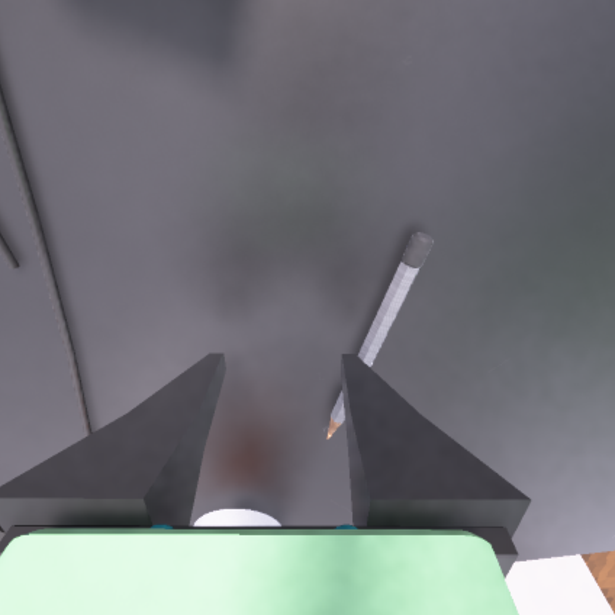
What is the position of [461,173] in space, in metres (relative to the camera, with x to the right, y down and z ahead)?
(0.050, -0.044, 0.114)

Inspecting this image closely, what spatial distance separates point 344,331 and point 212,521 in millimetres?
159

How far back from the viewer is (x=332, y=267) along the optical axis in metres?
0.13

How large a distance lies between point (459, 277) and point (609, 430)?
13.4 cm

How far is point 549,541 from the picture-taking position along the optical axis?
0.25 m

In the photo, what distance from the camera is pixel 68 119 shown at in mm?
105

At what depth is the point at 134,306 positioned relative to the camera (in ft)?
0.46

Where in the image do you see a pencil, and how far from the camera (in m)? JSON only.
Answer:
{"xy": [388, 311], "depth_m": 0.134}

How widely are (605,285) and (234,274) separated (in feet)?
0.47

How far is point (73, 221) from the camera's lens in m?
0.12

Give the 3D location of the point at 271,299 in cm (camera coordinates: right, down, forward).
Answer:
(-1.4, -0.3, 14.0)

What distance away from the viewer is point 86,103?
4.06 inches

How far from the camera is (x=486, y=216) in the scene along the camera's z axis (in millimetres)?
122

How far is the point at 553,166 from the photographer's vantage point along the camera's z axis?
4.42 inches
